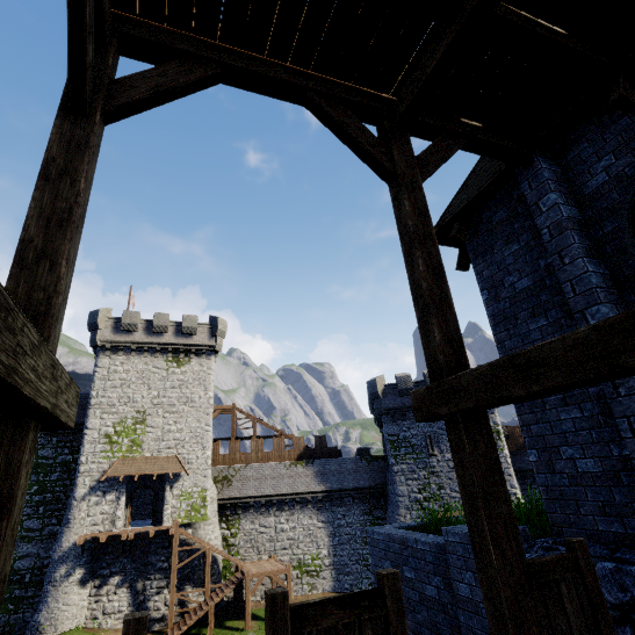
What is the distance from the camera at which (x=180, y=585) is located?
87.9 ft

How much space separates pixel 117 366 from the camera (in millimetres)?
30963

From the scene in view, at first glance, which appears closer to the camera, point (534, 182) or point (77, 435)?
point (534, 182)

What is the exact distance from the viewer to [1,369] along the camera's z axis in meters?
1.49

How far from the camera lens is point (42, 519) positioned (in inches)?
1089

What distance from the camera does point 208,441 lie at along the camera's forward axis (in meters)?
31.5

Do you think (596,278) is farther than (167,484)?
No

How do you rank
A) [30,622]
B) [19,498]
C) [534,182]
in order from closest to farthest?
[19,498], [534,182], [30,622]

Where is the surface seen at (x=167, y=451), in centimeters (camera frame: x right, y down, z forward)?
(-1229, 1086, 3004)

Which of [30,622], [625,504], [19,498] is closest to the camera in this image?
[19,498]

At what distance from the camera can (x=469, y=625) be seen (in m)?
6.11

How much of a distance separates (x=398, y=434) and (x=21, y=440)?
113 ft

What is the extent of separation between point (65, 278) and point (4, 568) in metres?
1.93

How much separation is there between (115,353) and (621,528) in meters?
33.7

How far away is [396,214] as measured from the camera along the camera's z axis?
4836 millimetres

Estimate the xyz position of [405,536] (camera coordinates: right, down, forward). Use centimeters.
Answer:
(184, 463, 810)

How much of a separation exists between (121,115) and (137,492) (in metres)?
39.2

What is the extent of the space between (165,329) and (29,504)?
1640 cm

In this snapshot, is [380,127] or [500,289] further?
[500,289]

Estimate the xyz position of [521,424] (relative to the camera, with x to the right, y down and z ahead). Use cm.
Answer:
(354, 185, 672)

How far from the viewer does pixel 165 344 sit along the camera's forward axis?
3274 centimetres

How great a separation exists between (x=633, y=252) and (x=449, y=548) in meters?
5.40

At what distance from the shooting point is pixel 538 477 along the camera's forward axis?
21.0 ft
